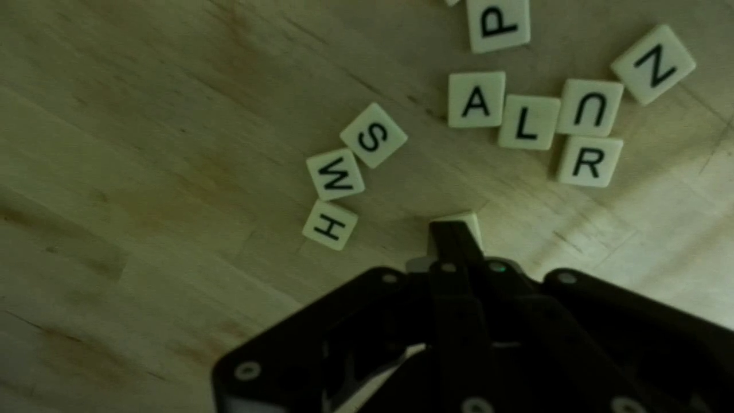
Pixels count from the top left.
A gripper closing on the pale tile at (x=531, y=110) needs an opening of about 0.7 inches.
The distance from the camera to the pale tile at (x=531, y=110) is 5.8 inches.
